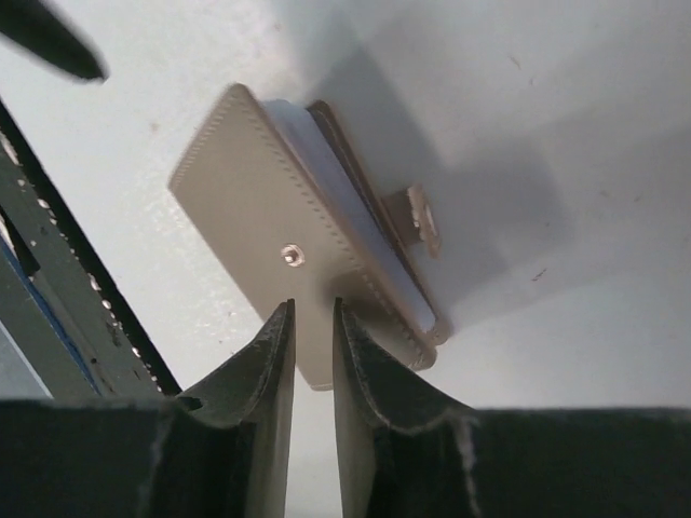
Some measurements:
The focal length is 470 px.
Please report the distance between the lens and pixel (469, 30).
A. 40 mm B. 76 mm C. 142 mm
C
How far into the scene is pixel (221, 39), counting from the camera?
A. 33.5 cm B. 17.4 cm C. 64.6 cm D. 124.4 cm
B
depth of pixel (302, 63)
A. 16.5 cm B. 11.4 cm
A
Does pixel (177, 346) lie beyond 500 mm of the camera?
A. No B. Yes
A
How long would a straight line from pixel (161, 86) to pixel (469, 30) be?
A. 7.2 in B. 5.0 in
B
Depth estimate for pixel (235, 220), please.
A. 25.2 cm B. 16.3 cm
B
